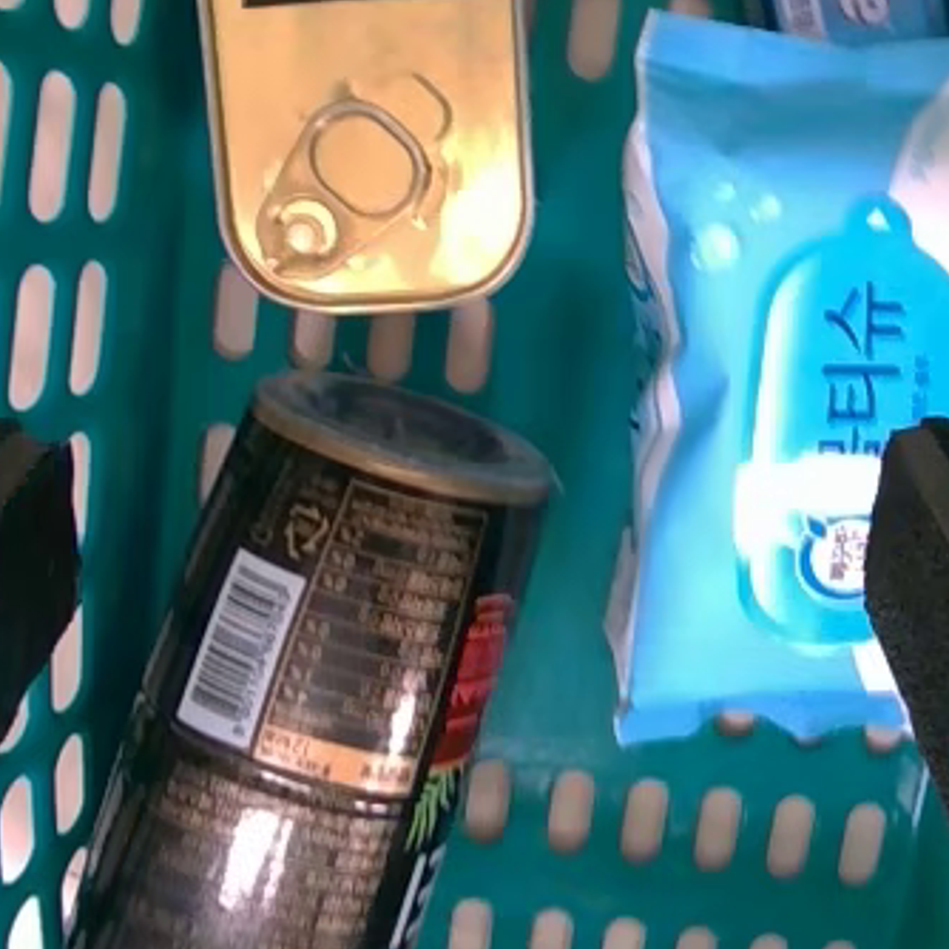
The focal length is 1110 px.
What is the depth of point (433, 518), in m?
0.192
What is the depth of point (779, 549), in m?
0.203
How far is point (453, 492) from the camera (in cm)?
19.2
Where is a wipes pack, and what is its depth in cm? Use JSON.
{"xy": [853, 217], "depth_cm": 19.3}
